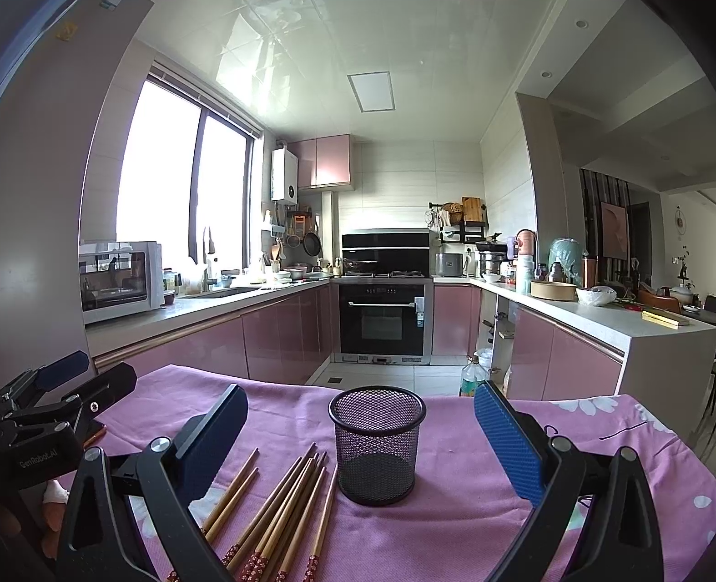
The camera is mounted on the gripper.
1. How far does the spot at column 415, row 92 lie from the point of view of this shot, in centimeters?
I'd estimate 173 centimeters.
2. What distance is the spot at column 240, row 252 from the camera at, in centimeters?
Depth: 232 centimeters.
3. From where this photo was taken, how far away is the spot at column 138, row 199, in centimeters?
The depth is 114 centimeters.
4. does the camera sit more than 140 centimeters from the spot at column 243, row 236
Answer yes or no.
yes
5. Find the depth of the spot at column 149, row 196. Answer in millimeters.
Approximately 1222 millimeters.
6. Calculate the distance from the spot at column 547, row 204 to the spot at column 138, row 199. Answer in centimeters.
Straight line: 244 centimeters.
